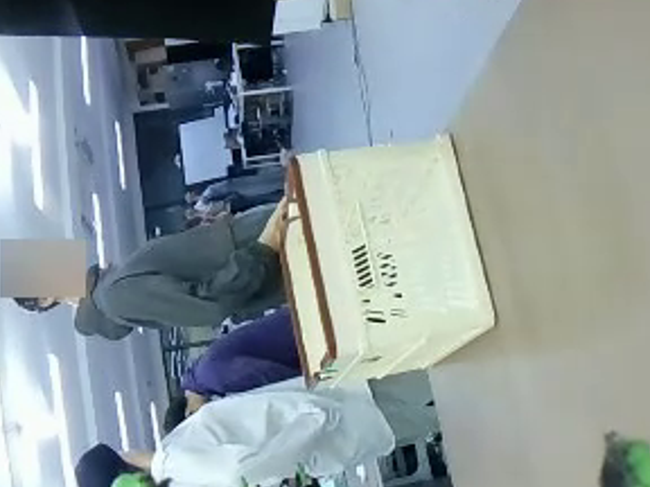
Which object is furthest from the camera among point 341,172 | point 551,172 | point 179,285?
point 179,285

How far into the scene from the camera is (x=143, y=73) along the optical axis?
5.11 metres

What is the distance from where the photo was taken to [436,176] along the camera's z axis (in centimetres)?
96.3

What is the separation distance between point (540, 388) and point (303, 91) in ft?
14.47

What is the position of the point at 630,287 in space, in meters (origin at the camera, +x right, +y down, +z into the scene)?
(0.239, 0.035, 0.604)

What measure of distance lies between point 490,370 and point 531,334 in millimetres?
169

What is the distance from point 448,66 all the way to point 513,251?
2090mm

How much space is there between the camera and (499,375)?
961 mm

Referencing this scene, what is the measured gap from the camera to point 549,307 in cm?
77.4

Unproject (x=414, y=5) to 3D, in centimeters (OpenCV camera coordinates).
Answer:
(34.4, -94.6, 310.6)

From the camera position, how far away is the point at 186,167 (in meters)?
5.08

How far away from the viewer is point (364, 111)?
4143mm

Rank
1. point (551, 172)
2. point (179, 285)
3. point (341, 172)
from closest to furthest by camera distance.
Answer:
point (551, 172) < point (341, 172) < point (179, 285)

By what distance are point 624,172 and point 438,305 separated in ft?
1.22

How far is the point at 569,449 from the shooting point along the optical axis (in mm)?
773

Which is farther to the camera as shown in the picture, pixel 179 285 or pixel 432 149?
pixel 179 285

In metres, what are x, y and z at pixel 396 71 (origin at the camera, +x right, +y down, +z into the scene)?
(0.309, -0.766, 3.524)

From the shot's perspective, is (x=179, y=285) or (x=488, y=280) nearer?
(x=488, y=280)

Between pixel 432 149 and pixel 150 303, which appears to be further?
pixel 150 303

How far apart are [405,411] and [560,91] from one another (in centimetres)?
168.0

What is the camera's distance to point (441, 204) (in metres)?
0.95

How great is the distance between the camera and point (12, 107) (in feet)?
16.22

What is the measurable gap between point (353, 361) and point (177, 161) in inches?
169.31
